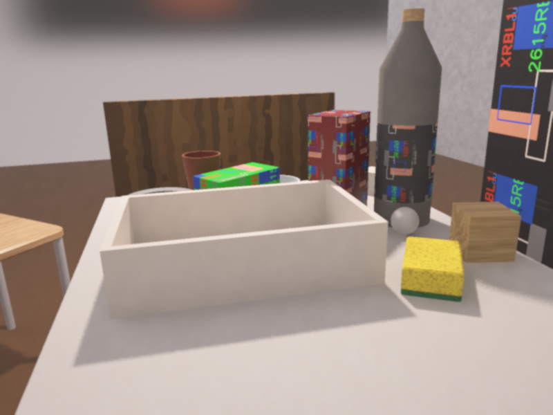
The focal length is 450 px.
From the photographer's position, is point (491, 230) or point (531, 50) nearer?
point (491, 230)

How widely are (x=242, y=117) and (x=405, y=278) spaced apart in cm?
77.6

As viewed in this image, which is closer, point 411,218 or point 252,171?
point 411,218

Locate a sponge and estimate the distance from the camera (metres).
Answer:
(433, 269), 0.473 metres

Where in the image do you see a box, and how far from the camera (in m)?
(341, 150), 0.679 m

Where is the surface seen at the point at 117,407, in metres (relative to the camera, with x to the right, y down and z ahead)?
(-0.119, 0.150, 0.339)

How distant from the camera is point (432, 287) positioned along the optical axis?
18.73 inches

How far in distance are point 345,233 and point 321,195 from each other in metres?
0.194

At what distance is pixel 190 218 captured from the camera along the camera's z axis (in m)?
0.642

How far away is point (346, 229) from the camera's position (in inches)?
19.11

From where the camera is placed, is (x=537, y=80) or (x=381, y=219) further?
(x=537, y=80)

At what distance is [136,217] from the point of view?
62.6cm

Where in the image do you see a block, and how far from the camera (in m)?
(485, 231), 0.550 m

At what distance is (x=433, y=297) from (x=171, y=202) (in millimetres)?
364

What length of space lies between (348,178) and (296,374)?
0.385 meters

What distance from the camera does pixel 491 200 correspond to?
42.67 inches

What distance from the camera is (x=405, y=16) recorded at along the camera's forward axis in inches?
24.73

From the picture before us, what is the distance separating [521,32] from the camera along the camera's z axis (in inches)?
37.16

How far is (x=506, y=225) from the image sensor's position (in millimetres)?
548

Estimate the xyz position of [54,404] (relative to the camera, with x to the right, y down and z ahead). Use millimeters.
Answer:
(-169, 150, 343)

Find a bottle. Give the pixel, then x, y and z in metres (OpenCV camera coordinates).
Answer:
(407, 122), at (0.185, -0.121, 0.637)
